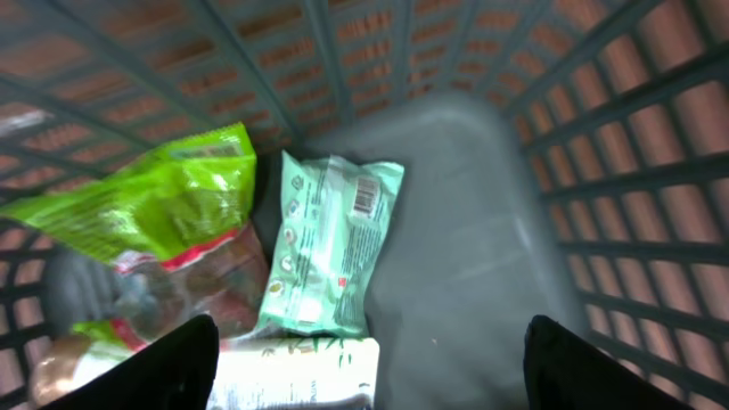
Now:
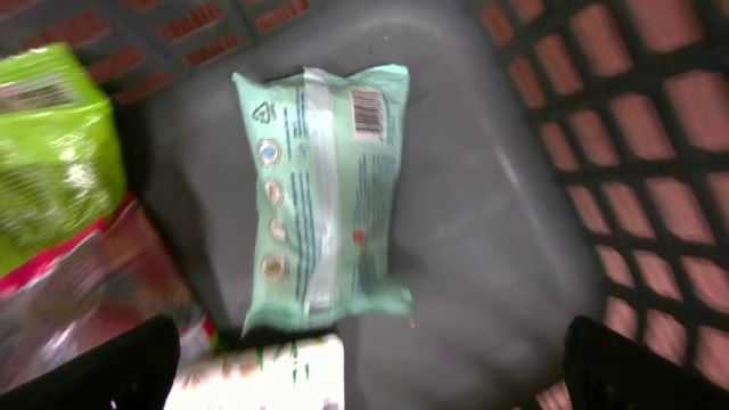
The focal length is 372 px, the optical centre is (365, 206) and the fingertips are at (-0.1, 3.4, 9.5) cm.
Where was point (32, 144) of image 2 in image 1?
[206, 177]
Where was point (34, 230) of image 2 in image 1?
[192, 230]
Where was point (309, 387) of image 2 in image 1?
[349, 371]
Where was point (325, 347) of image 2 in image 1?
[363, 344]
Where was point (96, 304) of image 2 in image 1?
[225, 286]
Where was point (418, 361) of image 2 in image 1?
[432, 369]
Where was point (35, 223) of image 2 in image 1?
[194, 226]
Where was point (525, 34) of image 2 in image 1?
[541, 142]
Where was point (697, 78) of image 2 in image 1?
[645, 194]
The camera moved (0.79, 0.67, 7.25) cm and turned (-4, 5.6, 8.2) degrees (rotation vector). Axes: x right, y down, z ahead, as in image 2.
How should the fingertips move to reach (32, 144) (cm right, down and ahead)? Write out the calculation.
In image 1: (206, 177)
Lens distortion: small
Without the rotation = (206, 177) rotated by (4, -5.6, -8.2) degrees = (155, 176)
Disparity in x = 155 − 32 = 123 px
Pixels from centre = 155 − 365 = -210 px
Depth = (focal length × move right − pixels from centre × move ahead) / disparity = (372 × 0.79 − (-210) × 7.25) / 123 = (293.88 − (-1522.5)) / 123 = 1816.38 / 123 = 14.8 cm
Right of the camera ≈ -13.5 cm
Down from the camera ≈ -2.5 cm
From the fingertips = (right, down, depth) − fingertips = (-13.5, -2.5, 14.8) − (-0.1, 3.4, 9.5) = (-13.4, -5.9, 5.3) cm
Would the fingertips close on that exact spot? no
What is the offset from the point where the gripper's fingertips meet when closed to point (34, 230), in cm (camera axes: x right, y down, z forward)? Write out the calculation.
In image 1: (192, 230)
Lens distortion: small
Without the rotation = (192, 230) rotated by (4, -5.6, -8.2) degrees = (150, 233)
Disparity in x = 150 − 34 = 116 px
Pixels from centre = 150 − 365 = -215 px
Depth = (focal length × move right − pixels from centre × move ahead) / disparity = (372 × 0.79 − (-215) × 7.25) / 116 = (293.88 − (-1558.75)) / 116 = 1852.63 / 116 = 16.0 cm
Right of the camera ≈ -14.5 cm
Down from the camera ≈ 1.1 cm
From the fingertips = (right, down, depth) − fingertips = (-14.5, 1.1, 16.0) − (-0.1, 3.4, 9.5) = (-14.4, -2.3, 6.5) cm
Would the fingertips close on that exact spot? no
